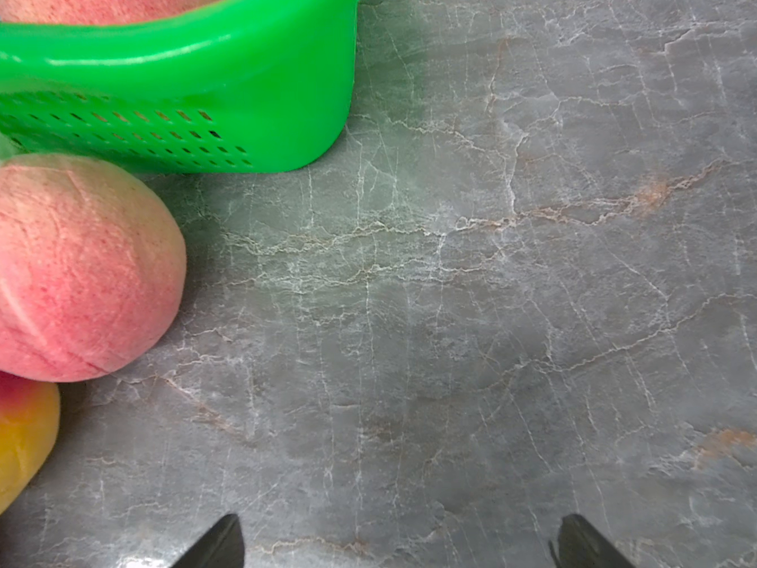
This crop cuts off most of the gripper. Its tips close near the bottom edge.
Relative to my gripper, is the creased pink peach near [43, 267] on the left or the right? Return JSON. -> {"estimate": "left"}
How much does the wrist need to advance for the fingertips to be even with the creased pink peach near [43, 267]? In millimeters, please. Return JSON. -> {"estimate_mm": 42}
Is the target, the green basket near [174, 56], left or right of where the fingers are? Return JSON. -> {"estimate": "left"}
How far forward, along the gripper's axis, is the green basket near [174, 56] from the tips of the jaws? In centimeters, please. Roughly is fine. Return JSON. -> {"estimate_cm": 4}
